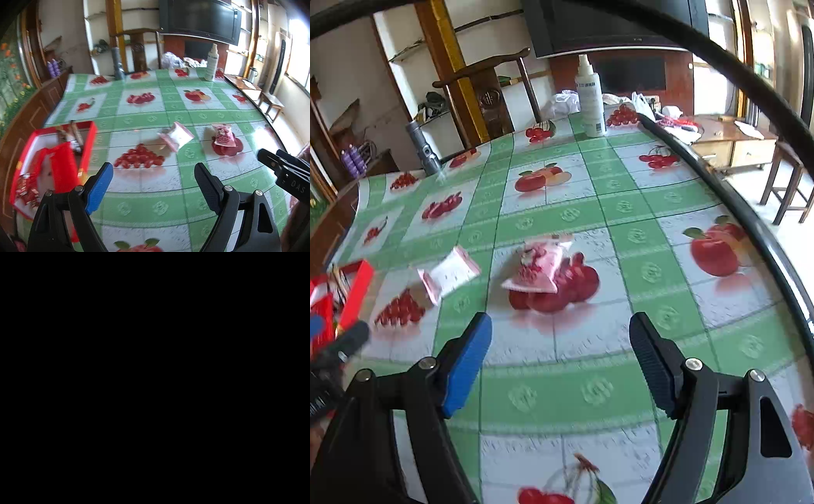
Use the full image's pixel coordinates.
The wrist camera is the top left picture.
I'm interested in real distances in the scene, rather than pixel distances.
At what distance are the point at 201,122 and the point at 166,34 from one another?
1318 millimetres

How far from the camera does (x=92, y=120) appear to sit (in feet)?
1.00

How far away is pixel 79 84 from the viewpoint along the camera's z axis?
448mm

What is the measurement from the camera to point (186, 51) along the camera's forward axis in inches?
50.79

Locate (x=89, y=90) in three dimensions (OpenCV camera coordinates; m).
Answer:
(-0.276, -0.178, 0.442)

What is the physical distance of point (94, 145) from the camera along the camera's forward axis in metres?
0.24

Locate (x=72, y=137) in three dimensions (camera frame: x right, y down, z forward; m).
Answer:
(-0.161, 0.011, 0.198)

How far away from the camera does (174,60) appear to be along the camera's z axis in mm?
1237

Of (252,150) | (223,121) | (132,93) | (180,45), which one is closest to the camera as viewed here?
(252,150)

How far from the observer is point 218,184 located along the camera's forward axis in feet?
0.24

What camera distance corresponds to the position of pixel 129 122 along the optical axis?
288 mm

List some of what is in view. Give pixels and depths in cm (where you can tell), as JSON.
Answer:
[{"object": "red box", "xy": [90, 143], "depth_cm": 22.8}, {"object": "white snack packet", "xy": [177, 137], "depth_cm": 22.8}, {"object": "bench", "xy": [272, 99]}, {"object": "pink snack packet", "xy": [224, 137], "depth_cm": 21.9}]

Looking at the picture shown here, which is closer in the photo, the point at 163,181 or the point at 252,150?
the point at 163,181

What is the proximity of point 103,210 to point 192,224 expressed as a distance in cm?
14.2

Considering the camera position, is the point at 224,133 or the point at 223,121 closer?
the point at 224,133

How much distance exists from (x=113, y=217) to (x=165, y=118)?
0.791 feet

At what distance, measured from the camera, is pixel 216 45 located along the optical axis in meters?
0.34

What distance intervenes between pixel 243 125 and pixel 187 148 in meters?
0.20
